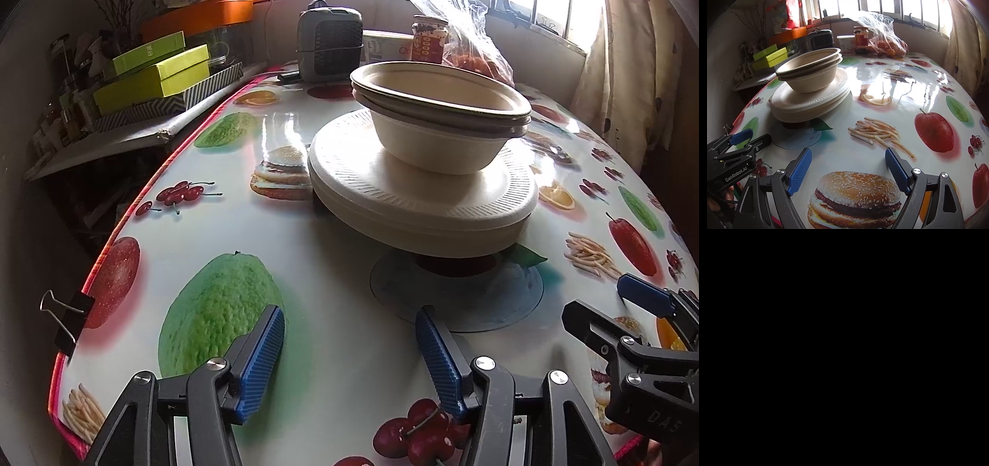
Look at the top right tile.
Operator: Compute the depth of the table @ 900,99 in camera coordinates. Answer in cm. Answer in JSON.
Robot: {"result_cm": 18.6}
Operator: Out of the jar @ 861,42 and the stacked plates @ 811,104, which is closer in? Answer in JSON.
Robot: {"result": "stacked plates"}
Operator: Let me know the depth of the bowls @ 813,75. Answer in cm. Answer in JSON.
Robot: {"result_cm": 14.8}
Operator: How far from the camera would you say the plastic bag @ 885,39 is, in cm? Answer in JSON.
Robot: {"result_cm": 36.5}
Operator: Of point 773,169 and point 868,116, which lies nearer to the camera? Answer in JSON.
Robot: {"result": "point 773,169"}
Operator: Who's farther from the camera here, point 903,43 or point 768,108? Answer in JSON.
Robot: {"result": "point 903,43"}
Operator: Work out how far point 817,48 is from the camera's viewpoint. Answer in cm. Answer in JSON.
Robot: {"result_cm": 37.8}
